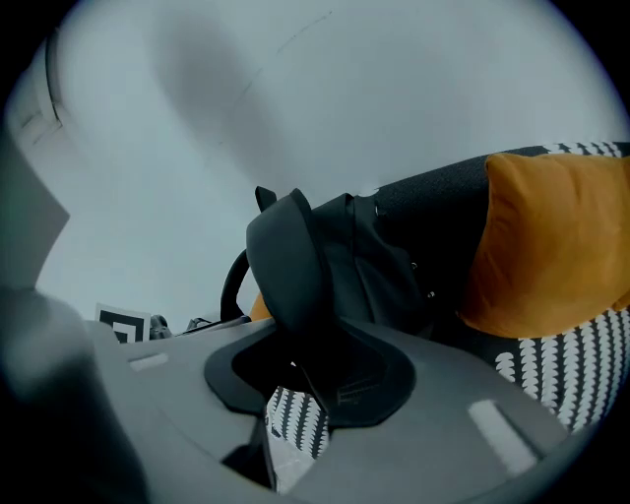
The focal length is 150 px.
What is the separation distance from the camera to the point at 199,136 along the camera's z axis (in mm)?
256

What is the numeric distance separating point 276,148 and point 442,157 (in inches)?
12.47

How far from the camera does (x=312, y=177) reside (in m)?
0.306

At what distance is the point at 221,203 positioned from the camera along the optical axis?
45.2 cm

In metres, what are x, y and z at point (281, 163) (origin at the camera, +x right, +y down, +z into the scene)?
(-0.076, -0.187, 0.295)

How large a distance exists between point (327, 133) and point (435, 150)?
192 mm

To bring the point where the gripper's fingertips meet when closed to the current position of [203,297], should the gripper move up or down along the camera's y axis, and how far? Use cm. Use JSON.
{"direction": "down", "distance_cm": 34.1}

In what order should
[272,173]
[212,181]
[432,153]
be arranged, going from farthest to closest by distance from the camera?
1. [212,181]
2. [272,173]
3. [432,153]

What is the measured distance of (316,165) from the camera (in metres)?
0.281

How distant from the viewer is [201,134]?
25.1 centimetres

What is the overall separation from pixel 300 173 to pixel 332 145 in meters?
0.095

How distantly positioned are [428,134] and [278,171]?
30.5cm

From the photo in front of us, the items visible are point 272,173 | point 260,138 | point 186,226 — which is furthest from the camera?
point 186,226

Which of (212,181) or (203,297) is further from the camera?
(203,297)

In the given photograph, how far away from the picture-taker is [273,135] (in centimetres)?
24.3

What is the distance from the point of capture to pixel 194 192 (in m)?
0.432

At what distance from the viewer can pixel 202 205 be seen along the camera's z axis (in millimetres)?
483

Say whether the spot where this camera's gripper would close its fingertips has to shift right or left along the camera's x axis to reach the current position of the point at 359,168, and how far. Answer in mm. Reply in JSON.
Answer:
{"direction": "right", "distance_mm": 93}

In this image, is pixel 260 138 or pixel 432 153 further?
pixel 260 138

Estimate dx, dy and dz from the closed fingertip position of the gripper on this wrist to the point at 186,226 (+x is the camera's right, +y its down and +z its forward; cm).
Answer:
(-71.1, -17.7, 56.3)

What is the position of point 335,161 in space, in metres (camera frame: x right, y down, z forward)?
(0.038, -0.171, 0.265)

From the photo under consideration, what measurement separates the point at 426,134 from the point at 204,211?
720 millimetres

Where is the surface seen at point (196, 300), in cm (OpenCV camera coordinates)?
(-94.8, 41.0, 96.1)

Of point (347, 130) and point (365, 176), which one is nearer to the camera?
point (347, 130)

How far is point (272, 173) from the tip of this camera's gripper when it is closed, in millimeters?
328

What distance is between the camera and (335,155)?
0.253m

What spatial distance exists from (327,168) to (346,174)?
42 mm
